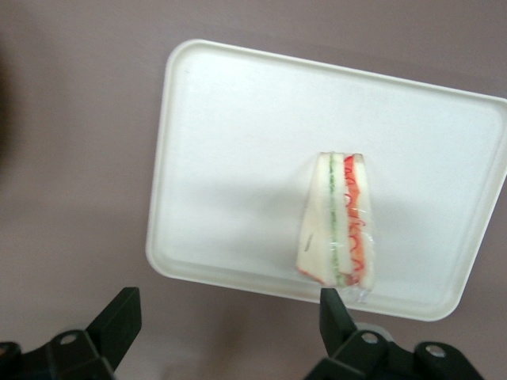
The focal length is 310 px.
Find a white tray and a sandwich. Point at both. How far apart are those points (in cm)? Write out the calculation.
White tray: pixel (238, 119), depth ≈ 33.4 cm
Sandwich: pixel (333, 218), depth ≈ 29.4 cm
Offset across the image ≈ 14.0 cm
Depth offset = 33.4 - 29.4 = 4.0 cm
Distance = √(offset across the image² + depth offset²) = √(14.0² + 4.0²) = 14.6 cm
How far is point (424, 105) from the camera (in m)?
0.326
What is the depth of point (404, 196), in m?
0.348
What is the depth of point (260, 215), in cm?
35.8
